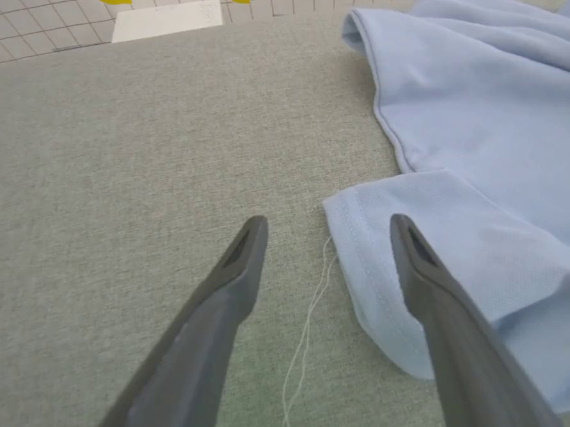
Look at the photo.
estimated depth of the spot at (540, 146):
154 mm
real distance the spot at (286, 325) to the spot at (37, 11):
847 mm
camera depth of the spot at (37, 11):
640 mm
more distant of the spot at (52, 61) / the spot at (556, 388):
the spot at (52, 61)
